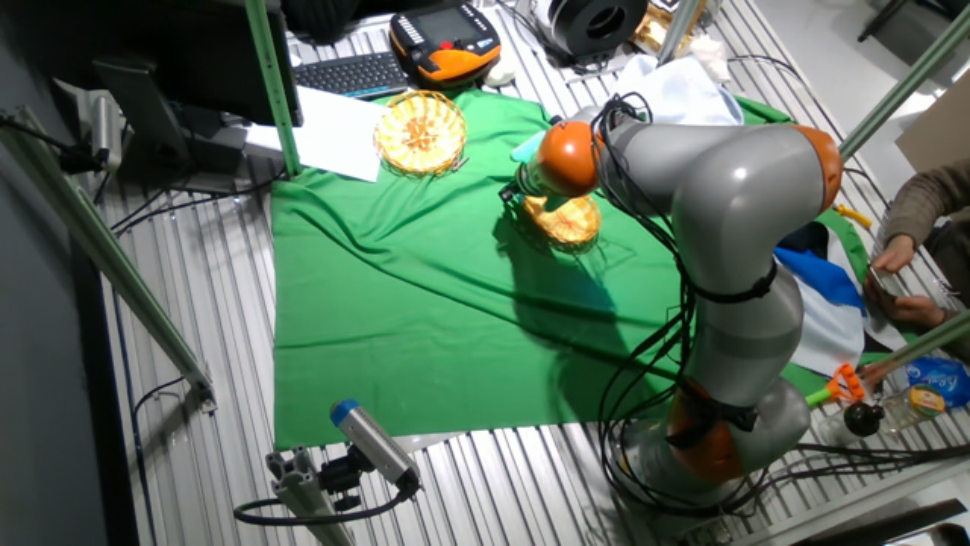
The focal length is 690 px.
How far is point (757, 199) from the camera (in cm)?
75.5
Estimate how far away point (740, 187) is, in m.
0.75
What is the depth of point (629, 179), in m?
0.94
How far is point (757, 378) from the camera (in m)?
0.89
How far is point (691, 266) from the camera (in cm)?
83.6
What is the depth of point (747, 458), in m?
0.94
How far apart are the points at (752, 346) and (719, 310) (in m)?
0.07
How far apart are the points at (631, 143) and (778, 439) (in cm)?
46.1
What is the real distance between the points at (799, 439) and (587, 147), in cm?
53.3
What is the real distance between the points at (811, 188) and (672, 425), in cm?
38.4
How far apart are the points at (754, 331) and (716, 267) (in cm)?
11.8
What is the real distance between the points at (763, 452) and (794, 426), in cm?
7.1
